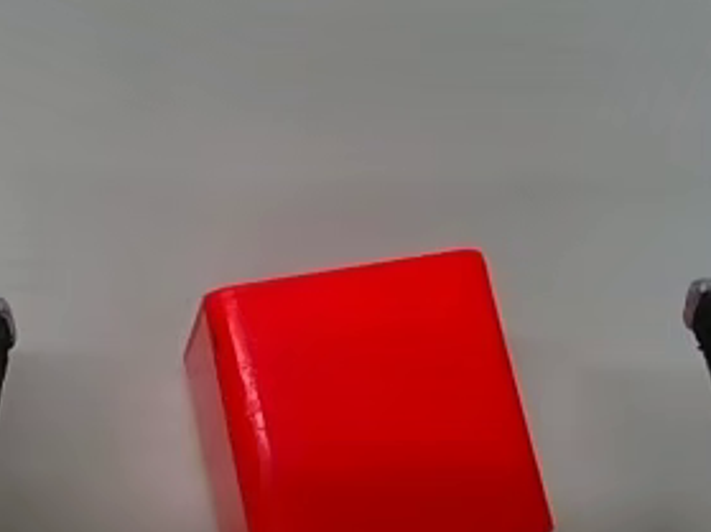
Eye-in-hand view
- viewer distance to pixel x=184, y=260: 5 inches
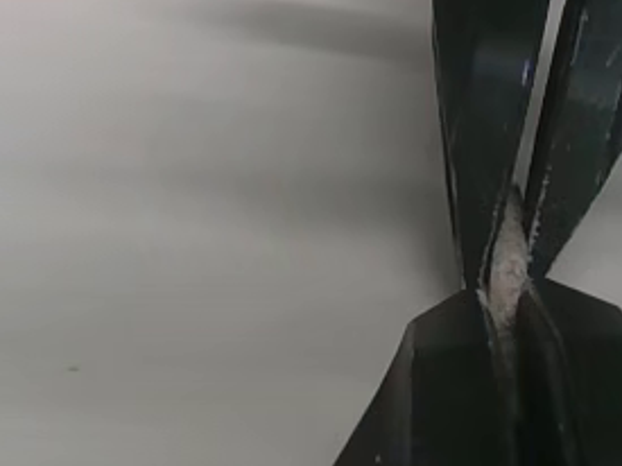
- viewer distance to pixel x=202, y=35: 7 inches
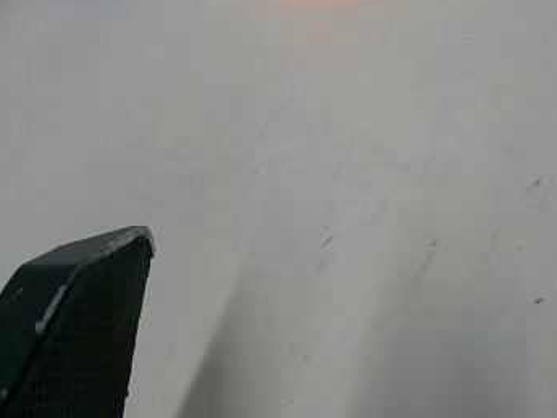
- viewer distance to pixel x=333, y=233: 6 inches
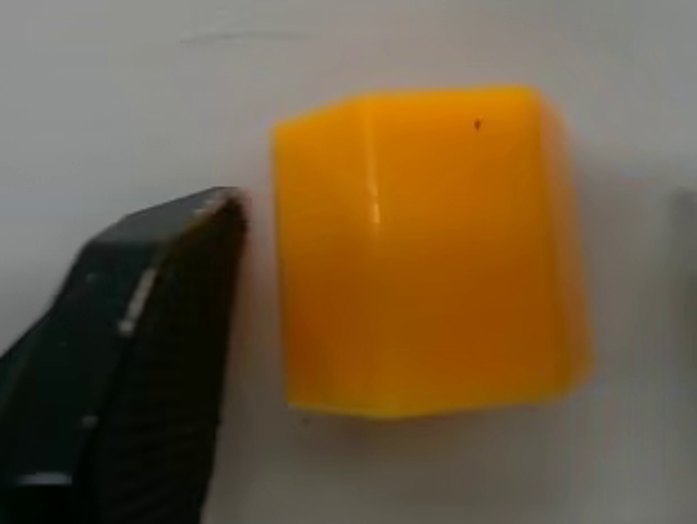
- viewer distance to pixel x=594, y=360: 4 inches
